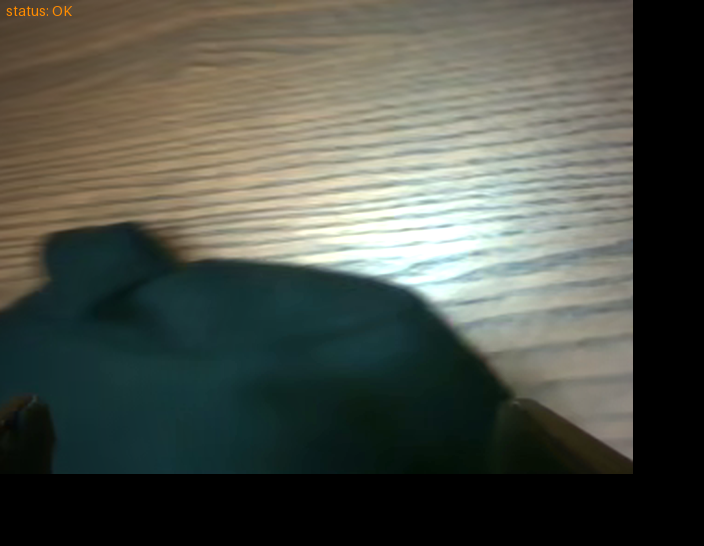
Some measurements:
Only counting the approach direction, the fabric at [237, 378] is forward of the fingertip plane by 91 mm.
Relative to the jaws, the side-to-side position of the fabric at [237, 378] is 12 mm left.
